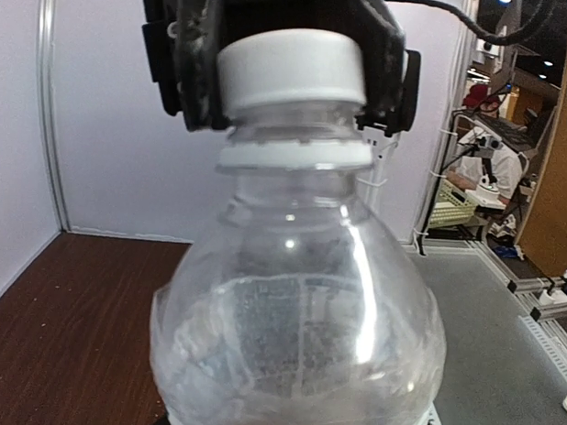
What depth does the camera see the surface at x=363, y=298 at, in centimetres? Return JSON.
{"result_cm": 6.1}

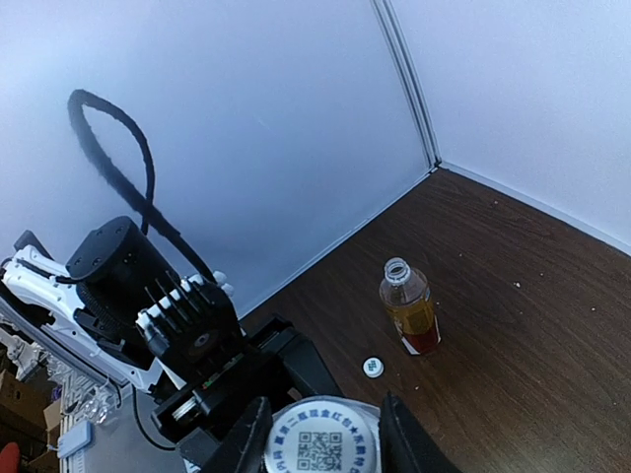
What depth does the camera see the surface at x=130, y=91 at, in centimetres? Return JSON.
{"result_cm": 46.6}

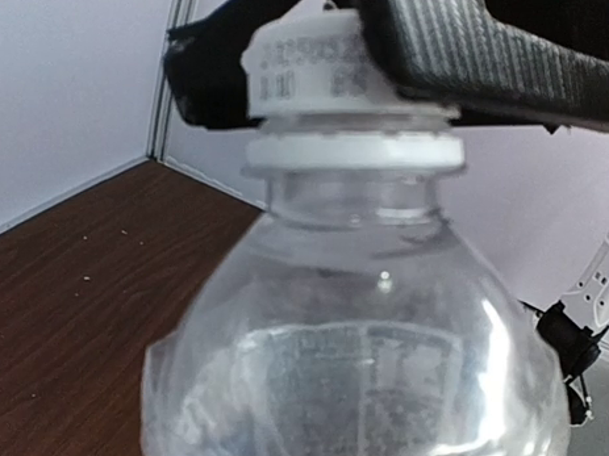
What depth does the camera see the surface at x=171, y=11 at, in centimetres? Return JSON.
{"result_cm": 72.6}

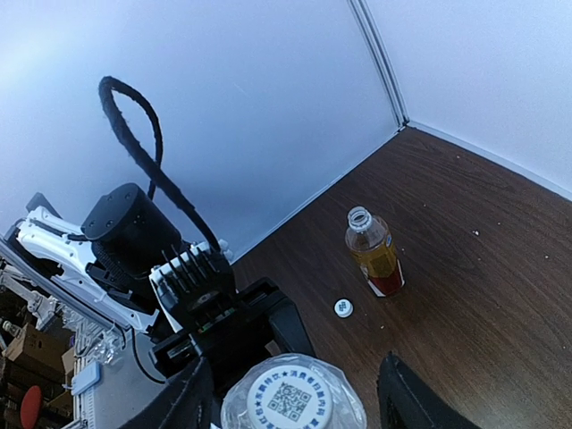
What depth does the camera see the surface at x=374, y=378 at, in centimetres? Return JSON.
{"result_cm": 40.2}

